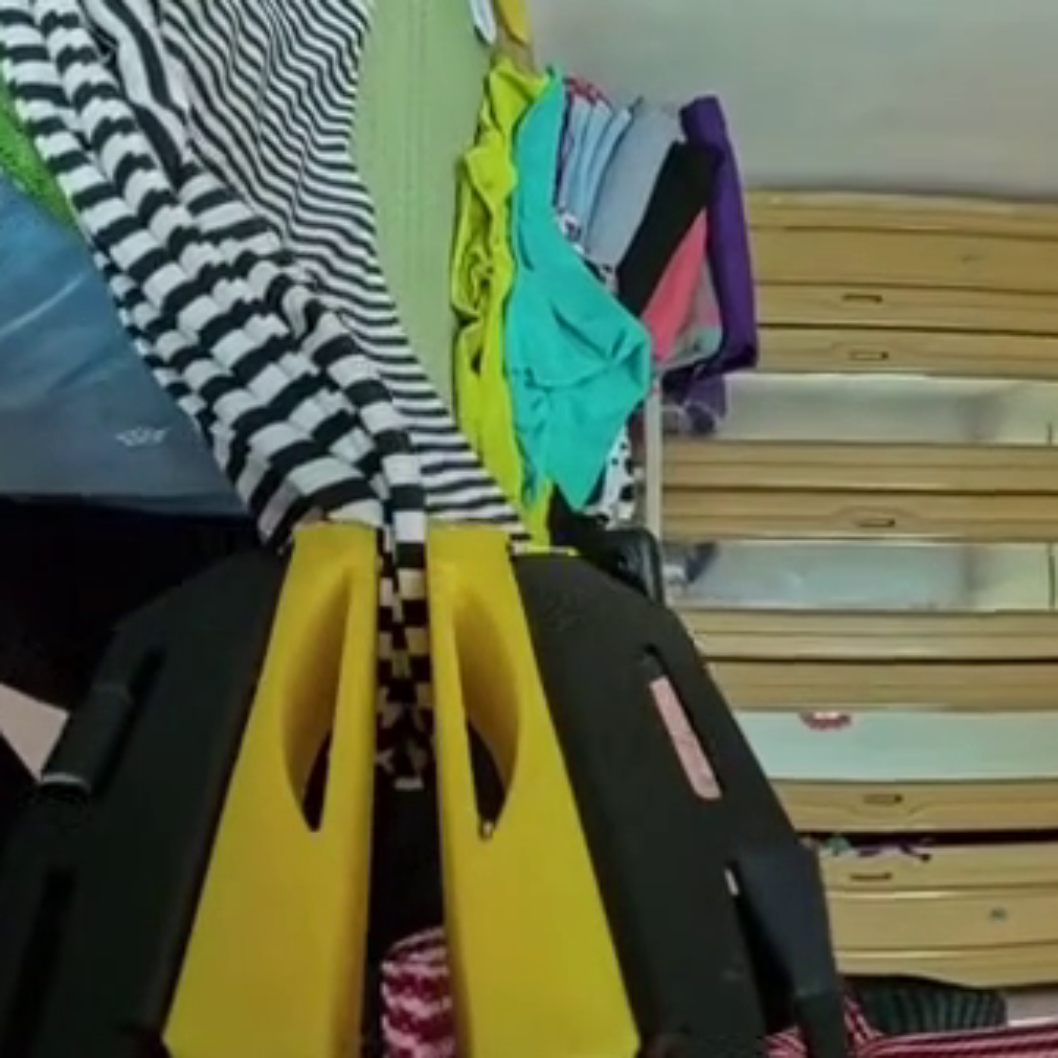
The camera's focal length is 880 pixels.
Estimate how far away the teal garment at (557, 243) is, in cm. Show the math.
Actual size ~ 68.3 cm
Edge pixels: (534, 101), (598, 485)
Size in the image = sqrt((598 - 534)**2 + (485 - 101)**2) = 389 px
Depth = focal length * actual size / size in the image = 880 * 68.3 / 389 = 154.5 cm
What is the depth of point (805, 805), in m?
2.12
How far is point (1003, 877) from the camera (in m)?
1.94
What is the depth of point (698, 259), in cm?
200.4
